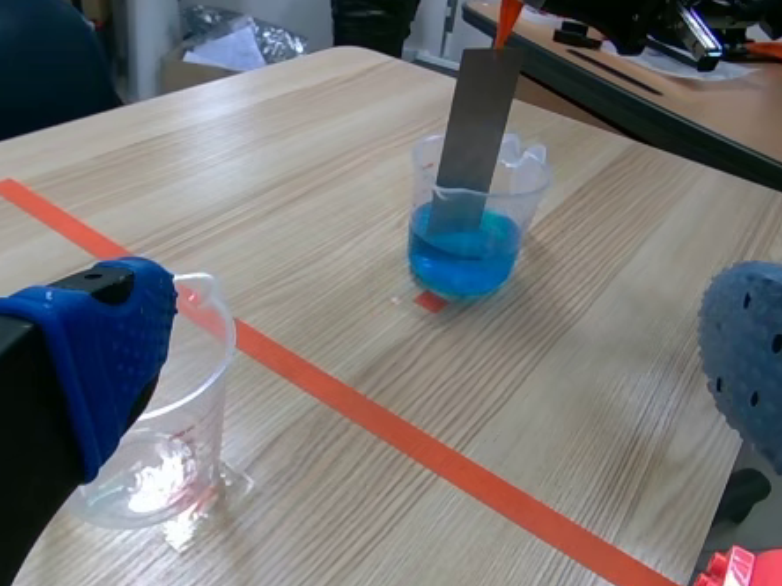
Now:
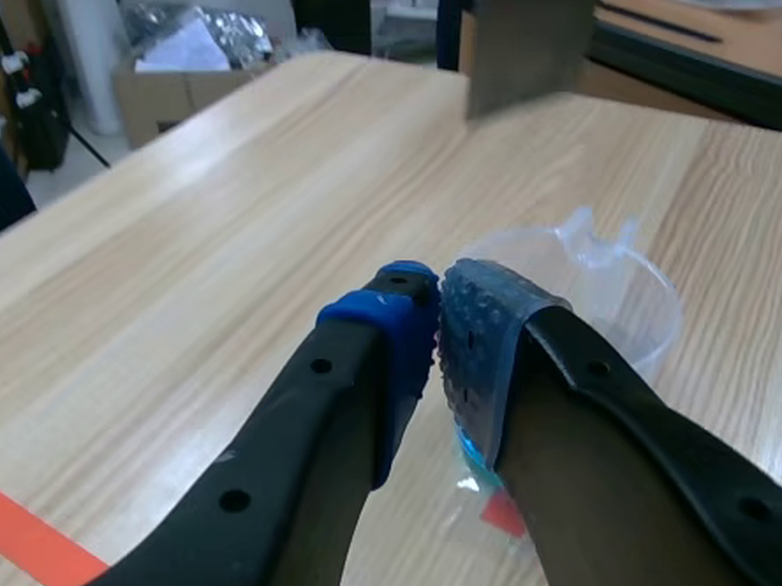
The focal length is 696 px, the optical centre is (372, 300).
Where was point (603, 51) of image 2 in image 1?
[574, 88]
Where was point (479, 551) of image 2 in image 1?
[407, 314]
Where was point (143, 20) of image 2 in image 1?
[199, 19]
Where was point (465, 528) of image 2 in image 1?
[402, 304]
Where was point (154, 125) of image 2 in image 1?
hidden
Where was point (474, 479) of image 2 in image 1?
[414, 283]
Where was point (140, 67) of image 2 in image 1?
[187, 58]
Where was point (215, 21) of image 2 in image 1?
[263, 33]
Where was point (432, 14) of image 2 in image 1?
[454, 64]
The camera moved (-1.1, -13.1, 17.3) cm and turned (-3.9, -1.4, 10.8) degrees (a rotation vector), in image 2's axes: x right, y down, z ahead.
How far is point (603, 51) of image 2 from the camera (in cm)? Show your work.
Same point in image 1: (574, 88)
Lens distortion: small
With the camera's turn undone = (574, 88) rotated by (3.9, 1.4, -10.8) degrees = (548, -4)
Disparity in x = 548 - 603 = -55 px
Pixels from centre = 548 - 372 = 176 px
Depth = (focal length · move right - pixels from centre · move ahead) / disparity = (696 · (-1.1) - 176 · 17.3) / (-55) = (-765.6 - 3044.8) / (-55) = -3810.4 / (-55) = 69.3 cm
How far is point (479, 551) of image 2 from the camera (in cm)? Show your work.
Same point in image 1: (407, 314)
Lens distortion: small
With the camera's turn undone = (407, 314) rotated by (3.9, 1.4, -10.8) degrees = (422, 258)
Disparity in y = 258 - 551 = -293 px
Pixels from centre = 258 - 300 = -42 px
Depth = (focal length · move down - pixels from centre · move ahead) / disparity = (696 · (-13.1) - (-42) · 17.3) / (-293) = (-9117.6 - (-726.6)) / (-293) = -8391 / (-293) = 28.6 cm
